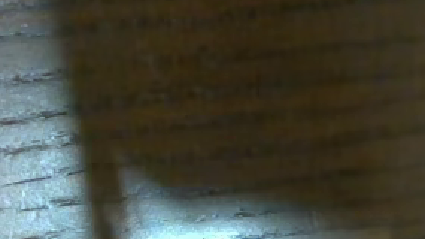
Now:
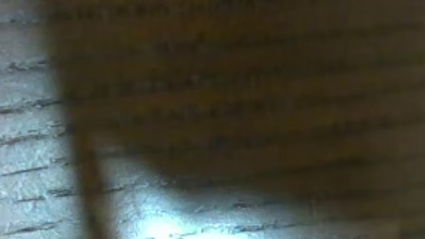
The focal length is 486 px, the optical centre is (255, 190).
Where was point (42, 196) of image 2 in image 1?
[45, 205]
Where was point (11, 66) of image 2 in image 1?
[15, 78]
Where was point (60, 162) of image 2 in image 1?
[63, 171]
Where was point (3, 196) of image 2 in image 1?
[7, 205]
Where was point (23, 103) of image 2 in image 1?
[27, 115]
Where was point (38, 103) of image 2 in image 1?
[42, 115]
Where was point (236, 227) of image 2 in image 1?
[237, 236]
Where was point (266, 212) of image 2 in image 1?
[267, 221]
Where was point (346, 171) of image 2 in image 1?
[346, 180]
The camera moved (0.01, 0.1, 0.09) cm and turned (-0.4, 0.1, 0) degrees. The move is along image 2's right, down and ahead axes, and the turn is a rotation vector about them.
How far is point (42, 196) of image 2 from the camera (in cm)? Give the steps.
Same point in image 1: (45, 205)
Lens distortion: small
Without the rotation = (45, 205) rotated by (0.4, -0.1, 0) degrees = (44, 202)
Parallax in y = 202 − 196 = 6 px, too small to triangulate
Depth ≈ 8.0 cm
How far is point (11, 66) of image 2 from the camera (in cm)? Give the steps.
Same point in image 1: (15, 78)
Lens distortion: small
Without the rotation = (15, 78) rotated by (0.4, -0.1, 0) degrees = (14, 74)
Parallax in y = 74 − 66 = 8 px, too small to triangulate
Depth ≈ 6.9 cm
